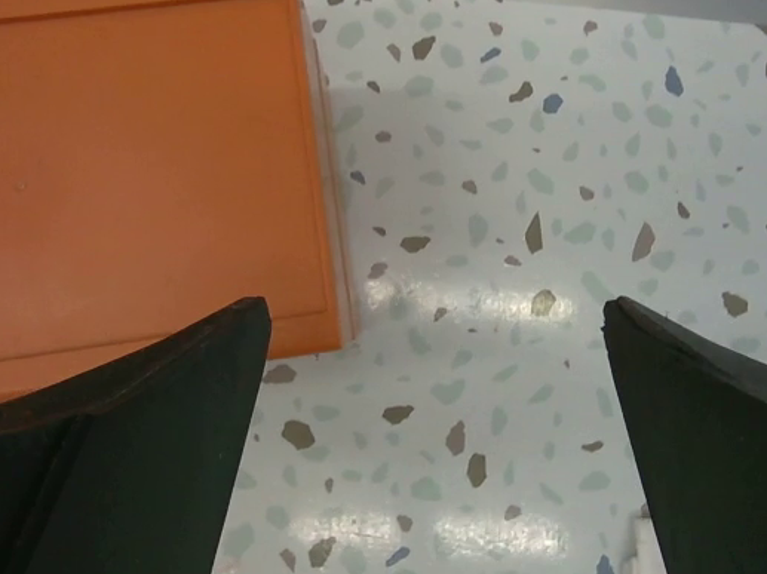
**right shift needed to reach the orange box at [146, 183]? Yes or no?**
No

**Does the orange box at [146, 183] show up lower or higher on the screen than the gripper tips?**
Higher

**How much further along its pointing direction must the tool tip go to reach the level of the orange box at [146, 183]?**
80 millimeters

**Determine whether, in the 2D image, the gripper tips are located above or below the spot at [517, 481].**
Above

